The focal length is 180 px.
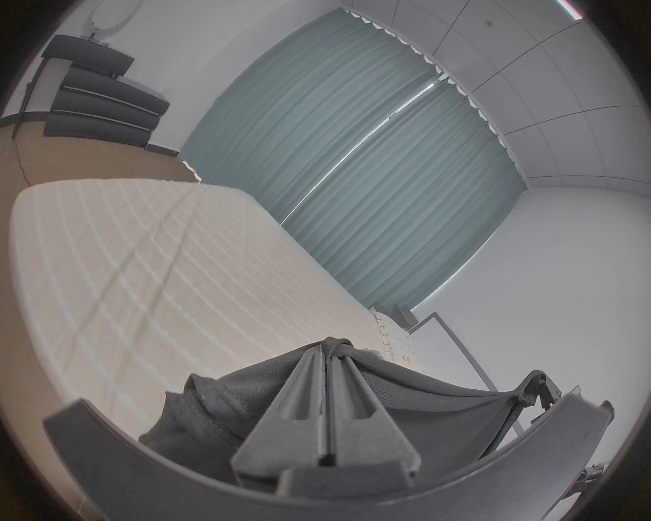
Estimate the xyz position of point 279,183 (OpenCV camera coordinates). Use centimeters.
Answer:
(-43.7, -74.5, 160.9)

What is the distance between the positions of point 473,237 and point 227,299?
7.394 ft

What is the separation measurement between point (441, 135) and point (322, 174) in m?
1.296

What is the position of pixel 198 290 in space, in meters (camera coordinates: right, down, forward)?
(-0.343, 0.083, 0.413)

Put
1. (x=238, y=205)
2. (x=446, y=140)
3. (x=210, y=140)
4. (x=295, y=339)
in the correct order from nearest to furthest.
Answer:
(x=295, y=339) < (x=238, y=205) < (x=446, y=140) < (x=210, y=140)

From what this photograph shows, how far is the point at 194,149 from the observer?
1.549m

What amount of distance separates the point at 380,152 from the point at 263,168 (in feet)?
3.738

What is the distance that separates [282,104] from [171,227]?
1.726 metres

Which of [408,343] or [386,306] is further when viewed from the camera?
[386,306]

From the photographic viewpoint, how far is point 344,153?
4.883 feet

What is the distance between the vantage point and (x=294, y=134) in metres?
1.469

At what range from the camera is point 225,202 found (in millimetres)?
913

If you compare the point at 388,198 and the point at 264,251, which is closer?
the point at 264,251

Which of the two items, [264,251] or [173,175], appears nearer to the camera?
[264,251]

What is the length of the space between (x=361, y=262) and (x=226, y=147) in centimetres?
189.0

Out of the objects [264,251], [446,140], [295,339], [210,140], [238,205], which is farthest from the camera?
[210,140]

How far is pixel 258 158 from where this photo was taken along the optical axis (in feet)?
5.096

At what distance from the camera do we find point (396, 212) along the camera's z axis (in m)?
1.596

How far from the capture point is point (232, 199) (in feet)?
3.320

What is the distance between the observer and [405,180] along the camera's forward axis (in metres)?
1.508

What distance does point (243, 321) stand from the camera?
0.468 metres

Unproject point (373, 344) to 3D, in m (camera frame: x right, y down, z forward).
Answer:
(0.322, 0.547, 1.058)

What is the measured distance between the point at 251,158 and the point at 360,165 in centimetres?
108.3
